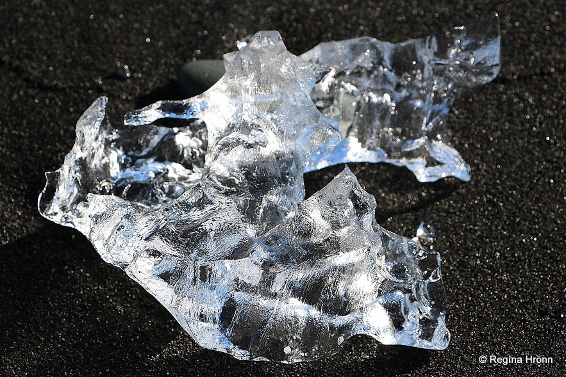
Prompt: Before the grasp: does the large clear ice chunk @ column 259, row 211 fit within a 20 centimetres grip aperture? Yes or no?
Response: no

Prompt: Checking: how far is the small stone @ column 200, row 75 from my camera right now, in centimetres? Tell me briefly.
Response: Maybe 82.9 centimetres.

